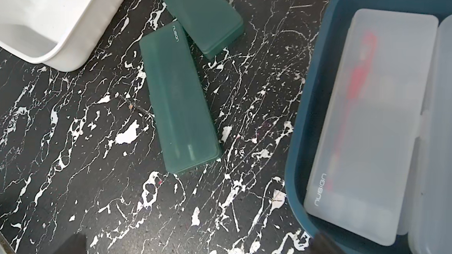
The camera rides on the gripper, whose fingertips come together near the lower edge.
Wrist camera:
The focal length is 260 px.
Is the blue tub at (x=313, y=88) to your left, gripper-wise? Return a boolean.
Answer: False
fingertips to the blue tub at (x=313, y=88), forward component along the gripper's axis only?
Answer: 16.1 cm.
